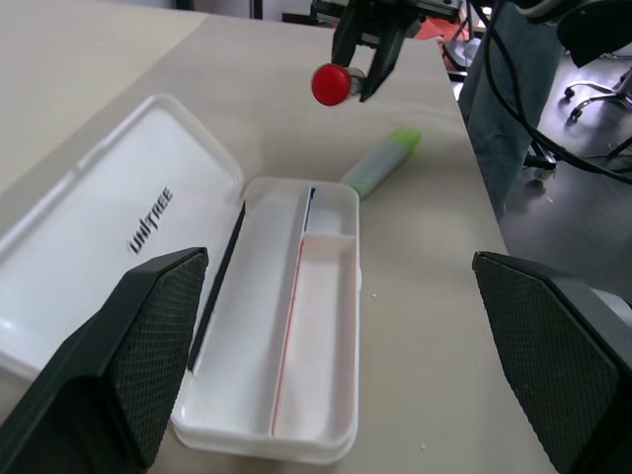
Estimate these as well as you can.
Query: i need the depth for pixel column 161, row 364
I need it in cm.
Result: 7.2 cm
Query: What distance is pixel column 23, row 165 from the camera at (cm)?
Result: 29.2 cm
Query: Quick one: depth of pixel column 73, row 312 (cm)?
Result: 15.4 cm
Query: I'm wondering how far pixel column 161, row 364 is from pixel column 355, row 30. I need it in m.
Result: 0.278 m
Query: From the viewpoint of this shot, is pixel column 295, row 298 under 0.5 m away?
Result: Yes
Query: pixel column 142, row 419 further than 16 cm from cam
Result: No
